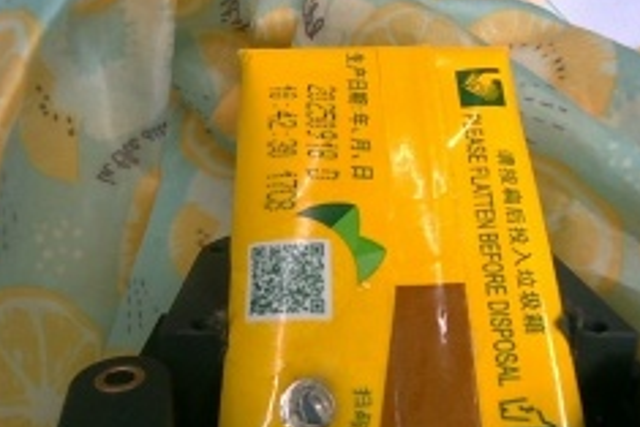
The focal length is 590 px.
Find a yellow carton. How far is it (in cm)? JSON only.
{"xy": [404, 417], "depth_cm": 6.9}
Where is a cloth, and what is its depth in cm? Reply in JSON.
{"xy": [31, 205], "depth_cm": 12.0}
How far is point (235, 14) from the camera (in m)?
0.155
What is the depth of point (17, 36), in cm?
10.4
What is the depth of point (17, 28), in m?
0.106
